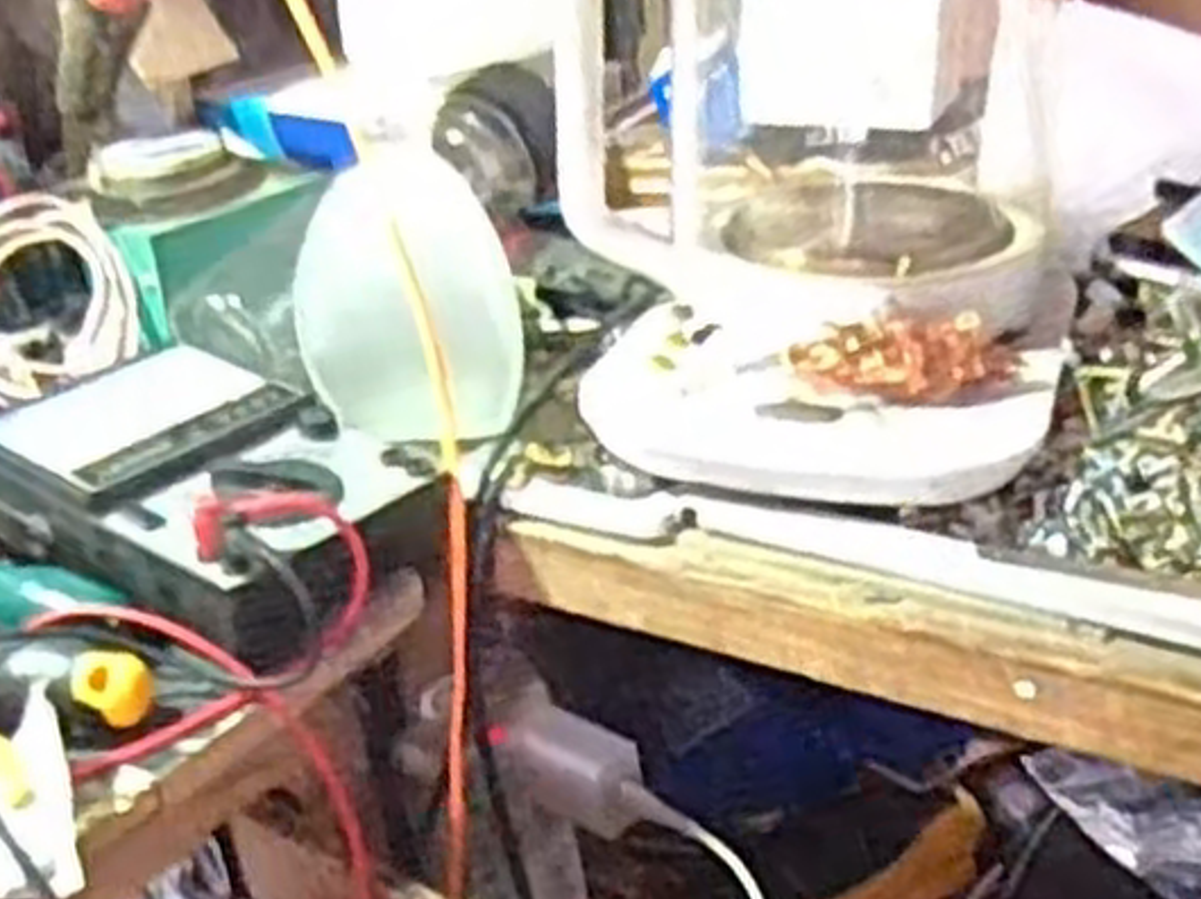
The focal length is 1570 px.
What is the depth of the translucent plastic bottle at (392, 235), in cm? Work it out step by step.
Edges: (389, 90), (415, 443)
Actual span ≈ 14.3 cm
Span in the image = √((415 - 389)² + (443 - 90)²) = 354 px
Distance = focal length × actual span / span in the image = 1570 × 14.3 / 354 = 63.4 cm
